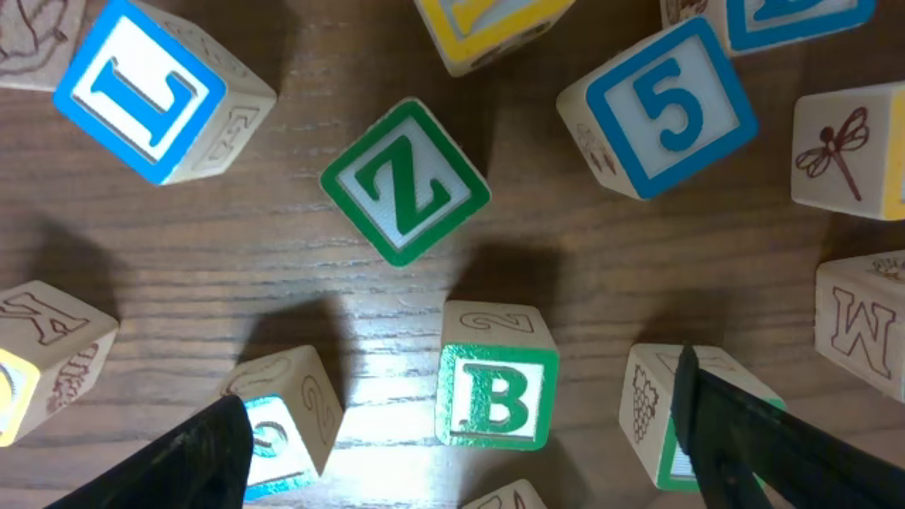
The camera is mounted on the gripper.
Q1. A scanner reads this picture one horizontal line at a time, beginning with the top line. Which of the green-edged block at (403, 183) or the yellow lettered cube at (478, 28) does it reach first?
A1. the yellow lettered cube

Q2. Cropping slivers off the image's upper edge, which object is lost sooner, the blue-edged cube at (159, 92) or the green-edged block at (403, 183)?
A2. the blue-edged cube

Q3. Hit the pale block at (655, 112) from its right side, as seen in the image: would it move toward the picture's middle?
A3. yes

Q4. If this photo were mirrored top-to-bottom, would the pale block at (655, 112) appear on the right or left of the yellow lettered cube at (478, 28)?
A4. right

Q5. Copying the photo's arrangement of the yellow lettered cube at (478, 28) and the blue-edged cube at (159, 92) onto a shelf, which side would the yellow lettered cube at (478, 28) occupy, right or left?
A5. right

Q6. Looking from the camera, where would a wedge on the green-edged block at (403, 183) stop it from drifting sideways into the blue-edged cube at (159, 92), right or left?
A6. left

